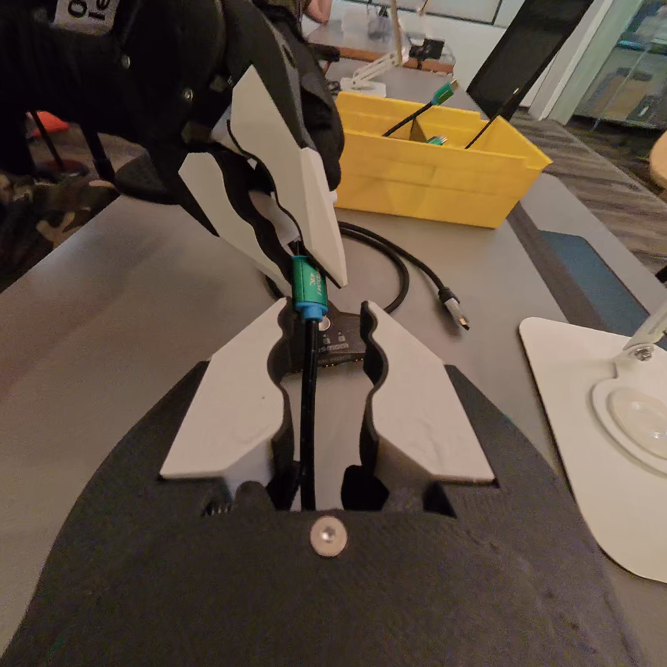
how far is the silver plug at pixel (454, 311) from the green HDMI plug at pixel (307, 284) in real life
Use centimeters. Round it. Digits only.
21
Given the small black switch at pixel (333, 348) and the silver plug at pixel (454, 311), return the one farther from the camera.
silver plug
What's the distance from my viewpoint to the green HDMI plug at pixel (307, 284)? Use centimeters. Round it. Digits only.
14
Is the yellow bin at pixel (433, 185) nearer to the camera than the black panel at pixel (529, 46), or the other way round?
yellow bin
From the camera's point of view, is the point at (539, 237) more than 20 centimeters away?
Yes
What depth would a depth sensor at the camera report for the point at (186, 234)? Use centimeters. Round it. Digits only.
36
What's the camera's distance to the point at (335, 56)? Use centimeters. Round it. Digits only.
135
